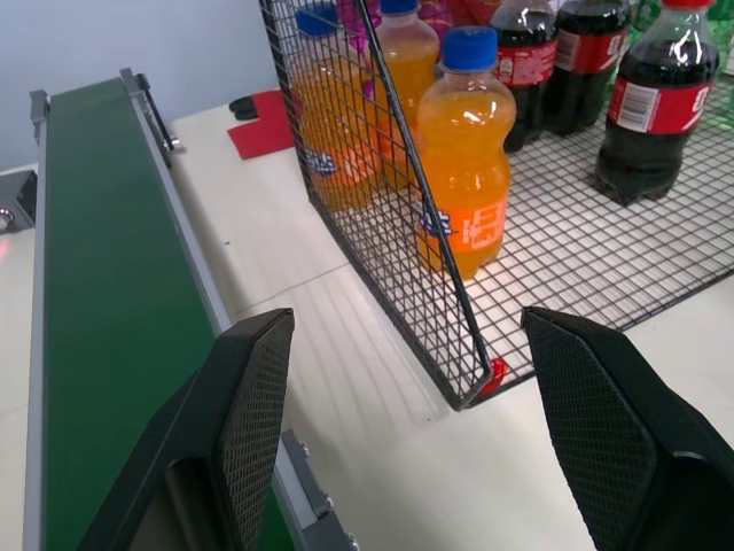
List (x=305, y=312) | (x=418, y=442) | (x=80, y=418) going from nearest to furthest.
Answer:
(x=80, y=418) < (x=418, y=442) < (x=305, y=312)

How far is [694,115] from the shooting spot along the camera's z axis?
313 millimetres

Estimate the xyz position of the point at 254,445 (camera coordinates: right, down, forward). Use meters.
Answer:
(-0.018, 0.027, 0.072)

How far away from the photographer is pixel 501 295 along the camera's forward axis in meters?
0.30

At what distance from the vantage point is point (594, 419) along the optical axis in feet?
0.24

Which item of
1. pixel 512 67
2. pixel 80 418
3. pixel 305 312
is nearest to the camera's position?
pixel 80 418

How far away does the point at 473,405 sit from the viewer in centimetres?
25.0

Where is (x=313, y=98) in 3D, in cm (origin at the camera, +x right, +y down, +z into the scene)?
(-3.9, -13.2, 32.5)

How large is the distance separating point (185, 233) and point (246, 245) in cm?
8.6

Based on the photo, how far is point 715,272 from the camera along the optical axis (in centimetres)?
29.8

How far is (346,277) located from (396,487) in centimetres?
15.8

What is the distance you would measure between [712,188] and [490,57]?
25.4 cm

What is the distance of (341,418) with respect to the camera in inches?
10.01

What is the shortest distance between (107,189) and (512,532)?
1.143ft

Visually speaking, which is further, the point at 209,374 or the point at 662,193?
the point at 662,193

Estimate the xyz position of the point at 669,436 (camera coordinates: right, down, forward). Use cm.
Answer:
(4.1, 2.1, 5.9)

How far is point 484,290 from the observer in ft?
1.01

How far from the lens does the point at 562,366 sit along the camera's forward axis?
8.5 cm

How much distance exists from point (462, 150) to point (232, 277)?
0.646 feet

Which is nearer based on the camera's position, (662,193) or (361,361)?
(361,361)

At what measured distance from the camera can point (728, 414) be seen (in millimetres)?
229

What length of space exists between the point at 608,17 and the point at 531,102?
0.289 ft

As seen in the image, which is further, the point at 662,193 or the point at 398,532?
the point at 662,193
